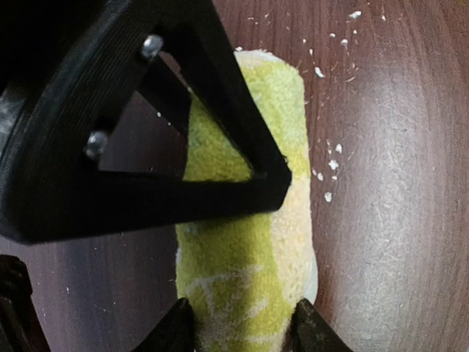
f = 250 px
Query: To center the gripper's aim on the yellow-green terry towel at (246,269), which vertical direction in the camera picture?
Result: Up
